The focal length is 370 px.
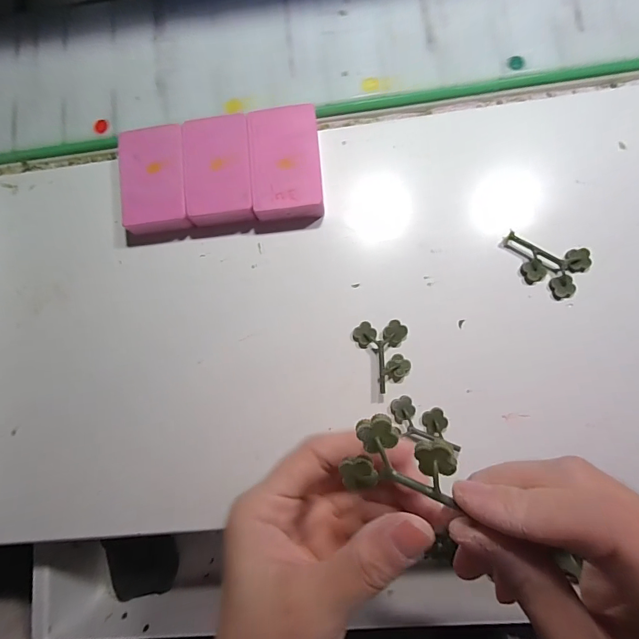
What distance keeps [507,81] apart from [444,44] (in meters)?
0.050

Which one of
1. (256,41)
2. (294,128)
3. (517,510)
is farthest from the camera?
(256,41)

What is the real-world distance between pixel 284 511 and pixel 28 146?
0.305 meters

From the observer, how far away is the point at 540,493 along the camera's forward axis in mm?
110

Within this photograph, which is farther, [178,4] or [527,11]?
[178,4]

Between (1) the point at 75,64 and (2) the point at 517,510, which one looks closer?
(2) the point at 517,510

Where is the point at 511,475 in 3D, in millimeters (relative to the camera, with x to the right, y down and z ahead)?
(64, 52, 124)

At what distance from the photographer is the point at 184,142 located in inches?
9.62

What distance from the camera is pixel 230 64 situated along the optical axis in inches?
10.32

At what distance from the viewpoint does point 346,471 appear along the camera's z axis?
134 mm

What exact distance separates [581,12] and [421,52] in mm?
105

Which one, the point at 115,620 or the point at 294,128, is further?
the point at 115,620

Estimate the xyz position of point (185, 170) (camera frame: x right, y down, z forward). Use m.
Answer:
(-0.087, -0.097, 0.242)

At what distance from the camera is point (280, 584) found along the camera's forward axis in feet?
0.447

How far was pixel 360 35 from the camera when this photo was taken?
0.842 ft

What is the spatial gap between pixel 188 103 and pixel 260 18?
0.081 meters

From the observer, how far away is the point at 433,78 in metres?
0.249

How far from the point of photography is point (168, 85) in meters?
0.265

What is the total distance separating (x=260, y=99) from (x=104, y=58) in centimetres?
12.3

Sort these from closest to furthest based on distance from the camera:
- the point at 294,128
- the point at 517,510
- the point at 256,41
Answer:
the point at 517,510 < the point at 294,128 < the point at 256,41

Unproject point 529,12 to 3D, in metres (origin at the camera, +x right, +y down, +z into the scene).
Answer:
(0.139, -0.204, 0.247)

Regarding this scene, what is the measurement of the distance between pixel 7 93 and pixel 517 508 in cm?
39.8

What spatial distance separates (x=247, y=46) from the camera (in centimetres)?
26.3
